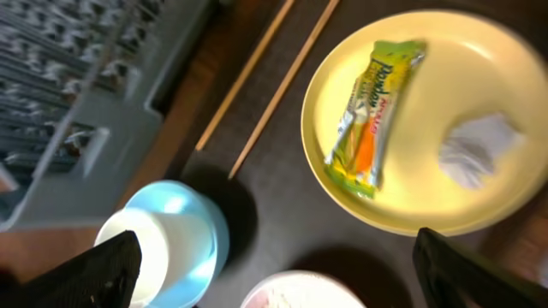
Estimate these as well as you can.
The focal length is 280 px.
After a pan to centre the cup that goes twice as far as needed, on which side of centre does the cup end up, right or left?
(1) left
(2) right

(2)

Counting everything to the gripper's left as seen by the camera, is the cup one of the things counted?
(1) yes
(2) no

(1)

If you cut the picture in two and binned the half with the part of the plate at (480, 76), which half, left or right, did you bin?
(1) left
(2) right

(2)

